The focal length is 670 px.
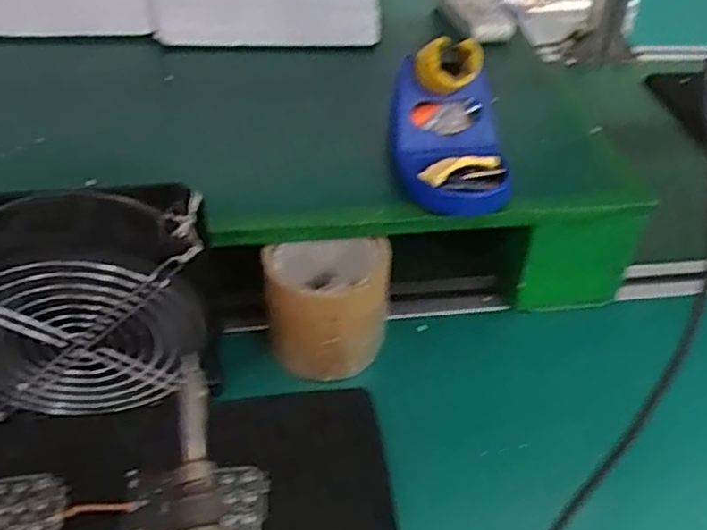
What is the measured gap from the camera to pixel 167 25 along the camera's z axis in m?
0.641

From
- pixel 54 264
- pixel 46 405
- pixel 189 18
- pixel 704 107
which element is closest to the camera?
pixel 54 264

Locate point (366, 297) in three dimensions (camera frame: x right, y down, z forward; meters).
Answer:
(0.010, 0.021, 0.437)

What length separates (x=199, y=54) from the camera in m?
0.648

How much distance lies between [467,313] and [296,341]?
157mm

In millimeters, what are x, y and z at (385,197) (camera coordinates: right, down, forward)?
(24, -47, 471)

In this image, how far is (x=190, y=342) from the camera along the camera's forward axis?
438 millimetres

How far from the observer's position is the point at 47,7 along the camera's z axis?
64.1cm

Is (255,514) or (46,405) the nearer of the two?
(255,514)

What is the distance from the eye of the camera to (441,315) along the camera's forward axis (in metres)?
0.544

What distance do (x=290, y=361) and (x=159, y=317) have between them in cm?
10.3

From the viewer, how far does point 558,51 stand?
0.858 meters

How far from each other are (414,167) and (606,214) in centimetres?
14.7

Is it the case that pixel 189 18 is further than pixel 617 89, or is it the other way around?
pixel 617 89

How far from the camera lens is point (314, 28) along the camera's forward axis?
0.634m

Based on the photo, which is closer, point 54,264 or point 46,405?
point 54,264

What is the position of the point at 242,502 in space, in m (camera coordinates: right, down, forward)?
(-0.064, 0.141, 0.409)

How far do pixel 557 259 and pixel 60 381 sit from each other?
0.352 metres

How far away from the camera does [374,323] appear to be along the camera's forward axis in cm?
46.2

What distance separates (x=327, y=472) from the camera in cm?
42.7

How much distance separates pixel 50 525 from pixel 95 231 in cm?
16.8

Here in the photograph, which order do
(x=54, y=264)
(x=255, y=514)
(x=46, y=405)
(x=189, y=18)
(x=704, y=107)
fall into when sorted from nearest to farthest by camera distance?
(x=54, y=264) < (x=255, y=514) < (x=46, y=405) < (x=189, y=18) < (x=704, y=107)

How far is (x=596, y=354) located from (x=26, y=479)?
40.9 cm
